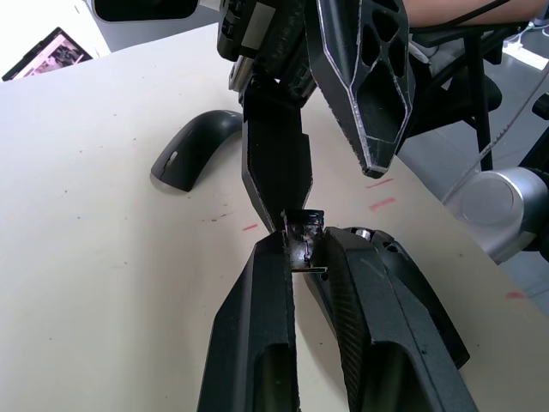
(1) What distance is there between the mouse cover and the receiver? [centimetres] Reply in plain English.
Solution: Just about 22 cm.
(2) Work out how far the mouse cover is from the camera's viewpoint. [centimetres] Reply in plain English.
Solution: 30 cm from the camera.
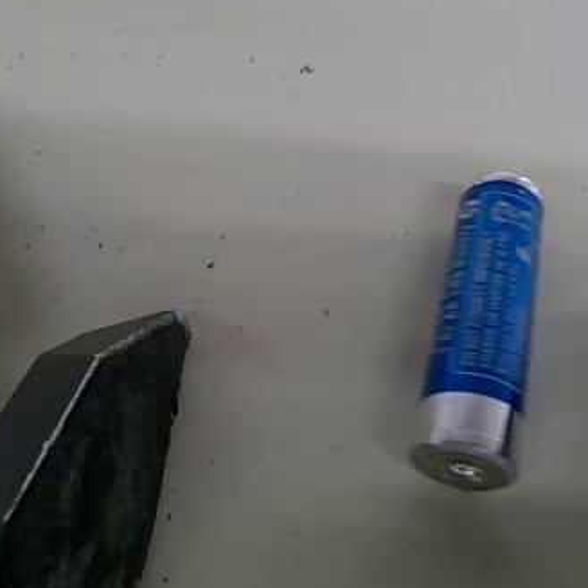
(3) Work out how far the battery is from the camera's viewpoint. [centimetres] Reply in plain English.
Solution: 10 cm from the camera.
